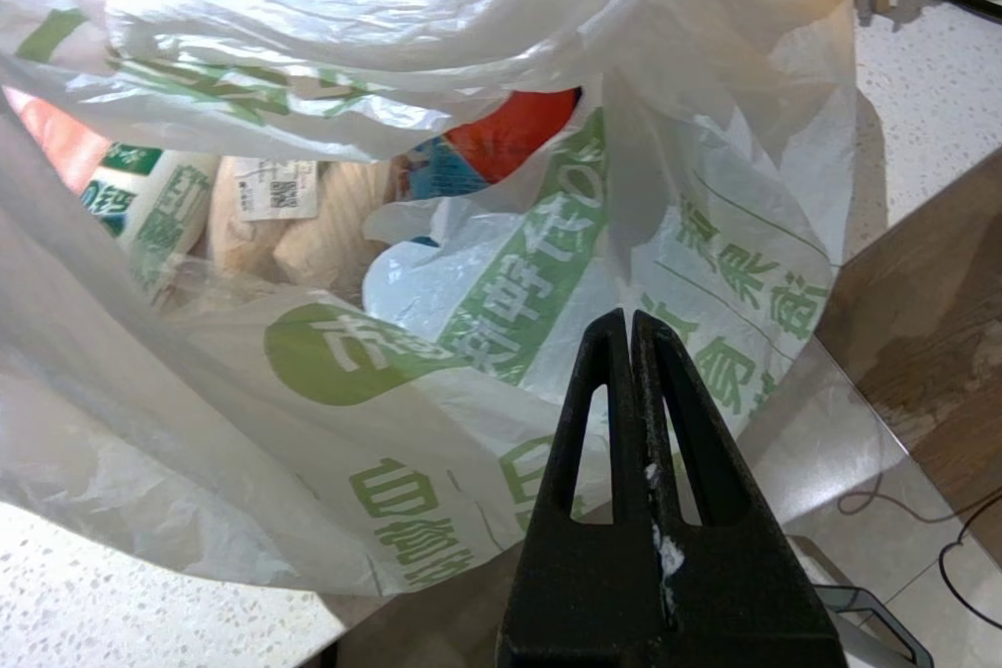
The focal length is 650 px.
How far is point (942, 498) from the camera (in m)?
1.135
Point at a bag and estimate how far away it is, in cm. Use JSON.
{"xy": [283, 439], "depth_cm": 17.7}
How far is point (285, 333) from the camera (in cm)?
16.8
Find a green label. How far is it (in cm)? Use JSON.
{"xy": [340, 355], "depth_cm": 17.1}
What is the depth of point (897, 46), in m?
0.363
